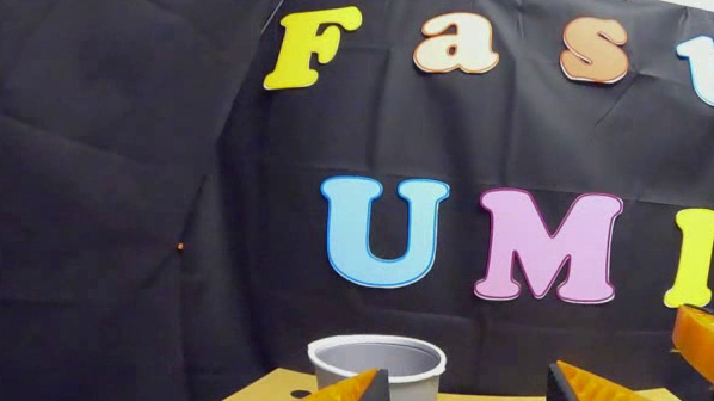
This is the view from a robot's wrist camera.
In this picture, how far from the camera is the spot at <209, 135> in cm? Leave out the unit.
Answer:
106.1
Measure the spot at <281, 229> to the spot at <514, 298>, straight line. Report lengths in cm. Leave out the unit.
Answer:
69.2
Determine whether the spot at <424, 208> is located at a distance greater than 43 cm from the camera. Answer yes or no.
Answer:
Yes.
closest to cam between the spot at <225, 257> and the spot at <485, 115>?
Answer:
spot at <485, 115>
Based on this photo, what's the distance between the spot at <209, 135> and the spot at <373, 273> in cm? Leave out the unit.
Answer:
65.3
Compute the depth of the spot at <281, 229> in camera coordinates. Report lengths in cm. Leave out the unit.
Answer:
112.2
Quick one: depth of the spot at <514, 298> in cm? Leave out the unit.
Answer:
88.8
